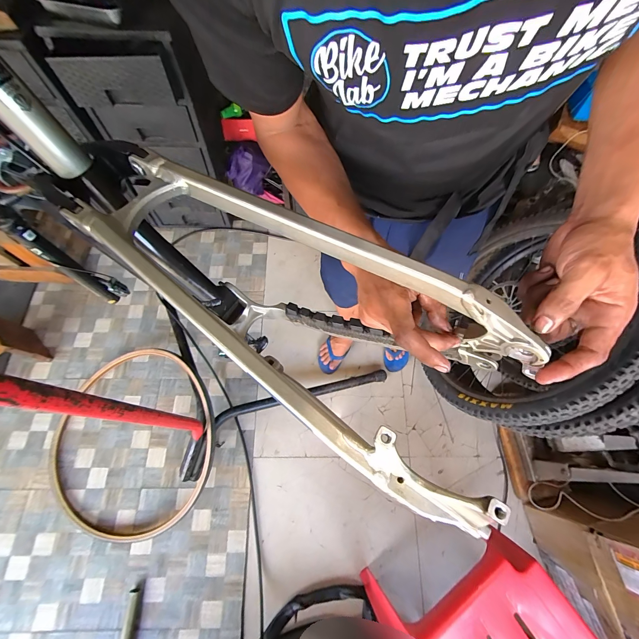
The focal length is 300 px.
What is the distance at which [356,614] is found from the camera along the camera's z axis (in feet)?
3.050

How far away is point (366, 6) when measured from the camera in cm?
18.1

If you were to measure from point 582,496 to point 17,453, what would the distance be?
6.632 feet

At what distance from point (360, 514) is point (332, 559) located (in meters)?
0.164

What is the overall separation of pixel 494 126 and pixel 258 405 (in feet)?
3.399

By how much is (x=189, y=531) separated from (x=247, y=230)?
1.233 meters

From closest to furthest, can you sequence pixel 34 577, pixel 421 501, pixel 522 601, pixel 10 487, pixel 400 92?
pixel 421 501, pixel 400 92, pixel 522 601, pixel 34 577, pixel 10 487

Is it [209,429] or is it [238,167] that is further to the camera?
[238,167]

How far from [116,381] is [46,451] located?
1.057ft

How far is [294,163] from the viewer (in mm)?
371

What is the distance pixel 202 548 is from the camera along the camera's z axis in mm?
1009

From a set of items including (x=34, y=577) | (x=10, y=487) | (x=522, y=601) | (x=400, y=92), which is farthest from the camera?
(x=10, y=487)

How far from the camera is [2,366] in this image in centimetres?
115.1

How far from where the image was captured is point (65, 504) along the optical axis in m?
1.037

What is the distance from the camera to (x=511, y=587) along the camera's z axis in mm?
656

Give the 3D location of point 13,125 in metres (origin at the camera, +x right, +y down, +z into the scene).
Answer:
(-0.282, -0.179, 0.274)

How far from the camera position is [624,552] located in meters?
0.732

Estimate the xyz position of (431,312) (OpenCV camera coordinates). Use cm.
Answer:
(12.1, -0.7, 32.3)

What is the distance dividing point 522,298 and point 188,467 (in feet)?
3.669

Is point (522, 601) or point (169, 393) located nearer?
point (522, 601)

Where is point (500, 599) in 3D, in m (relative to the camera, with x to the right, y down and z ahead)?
(0.395, 0.609, 0.650)

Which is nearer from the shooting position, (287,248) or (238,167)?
(238,167)

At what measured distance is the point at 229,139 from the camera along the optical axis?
1264 mm
